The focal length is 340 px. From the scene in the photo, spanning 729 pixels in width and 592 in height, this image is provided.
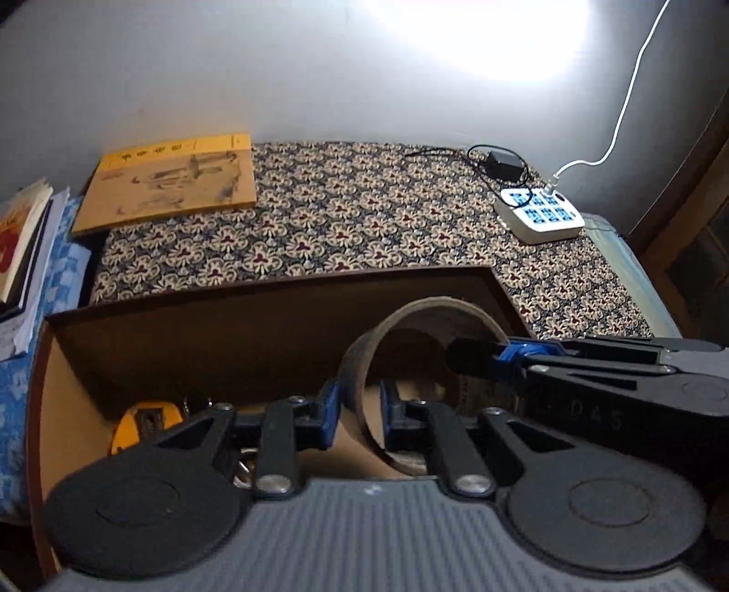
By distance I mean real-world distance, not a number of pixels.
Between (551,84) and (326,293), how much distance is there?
2.205 ft

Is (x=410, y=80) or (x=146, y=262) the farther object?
(x=410, y=80)

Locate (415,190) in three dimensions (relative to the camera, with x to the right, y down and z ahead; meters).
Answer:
(0.057, -0.165, 0.477)

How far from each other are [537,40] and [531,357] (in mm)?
639

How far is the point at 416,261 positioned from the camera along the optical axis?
0.388 m

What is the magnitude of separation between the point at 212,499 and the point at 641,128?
46.15 inches

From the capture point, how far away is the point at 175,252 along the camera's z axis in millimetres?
313

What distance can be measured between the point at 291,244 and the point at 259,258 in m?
0.041

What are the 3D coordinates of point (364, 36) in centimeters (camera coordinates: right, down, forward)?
(-1.9, -39.1, 38.5)

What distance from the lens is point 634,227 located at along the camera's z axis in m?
1.179

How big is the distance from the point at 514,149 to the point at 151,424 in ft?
2.566

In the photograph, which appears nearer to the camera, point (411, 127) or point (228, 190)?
point (228, 190)

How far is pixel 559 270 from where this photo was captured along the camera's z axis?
0.449 meters

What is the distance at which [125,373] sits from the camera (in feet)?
0.632

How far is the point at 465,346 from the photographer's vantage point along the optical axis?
16.8cm

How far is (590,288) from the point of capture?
1.464 ft

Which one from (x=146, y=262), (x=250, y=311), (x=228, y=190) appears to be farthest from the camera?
(x=228, y=190)

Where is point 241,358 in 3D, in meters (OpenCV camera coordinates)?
(-0.098, 0.040, 0.229)

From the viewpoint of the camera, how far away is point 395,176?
1.606ft

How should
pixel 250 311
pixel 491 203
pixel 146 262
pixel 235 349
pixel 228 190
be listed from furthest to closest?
pixel 491 203 → pixel 228 190 → pixel 146 262 → pixel 235 349 → pixel 250 311

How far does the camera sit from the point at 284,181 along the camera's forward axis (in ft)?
1.394

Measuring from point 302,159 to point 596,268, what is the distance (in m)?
0.506

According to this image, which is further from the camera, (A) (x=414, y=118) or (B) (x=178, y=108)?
(A) (x=414, y=118)
